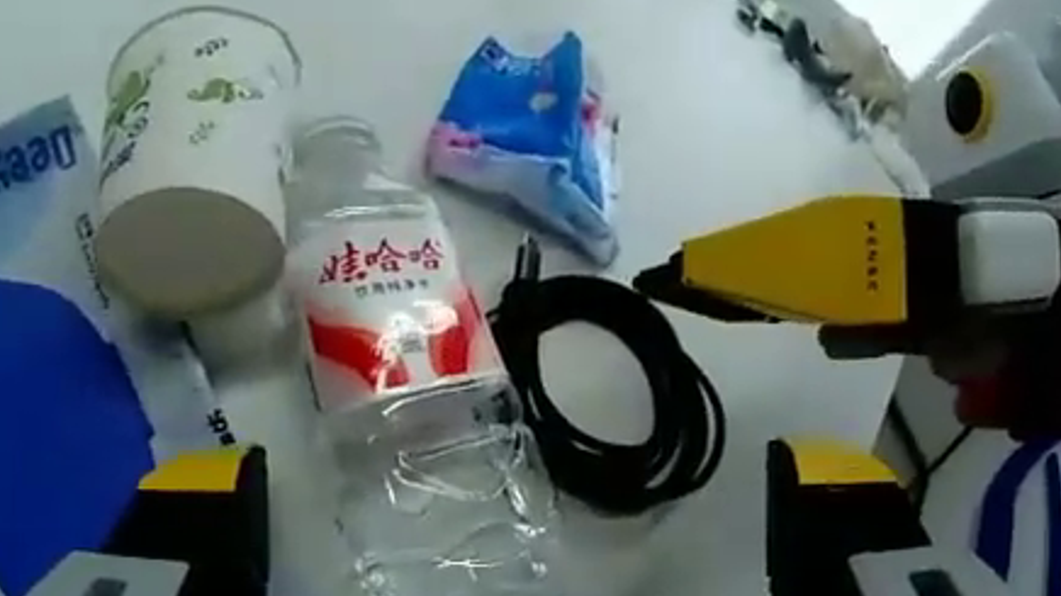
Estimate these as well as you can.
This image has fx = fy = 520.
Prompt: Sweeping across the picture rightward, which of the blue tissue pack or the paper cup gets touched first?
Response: the paper cup

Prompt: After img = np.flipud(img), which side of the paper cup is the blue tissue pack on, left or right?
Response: right

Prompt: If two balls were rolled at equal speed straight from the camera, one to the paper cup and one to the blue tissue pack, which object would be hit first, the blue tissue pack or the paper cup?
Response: the paper cup

